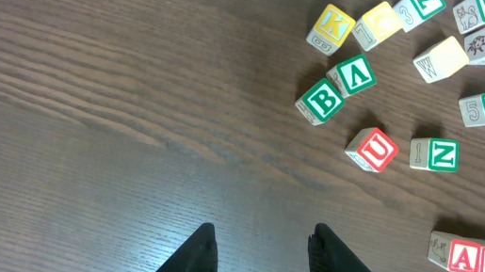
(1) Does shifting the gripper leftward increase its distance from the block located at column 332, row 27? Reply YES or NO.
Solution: YES.
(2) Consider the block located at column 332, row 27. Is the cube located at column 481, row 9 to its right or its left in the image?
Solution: Right.
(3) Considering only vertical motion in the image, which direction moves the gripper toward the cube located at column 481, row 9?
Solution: Up.
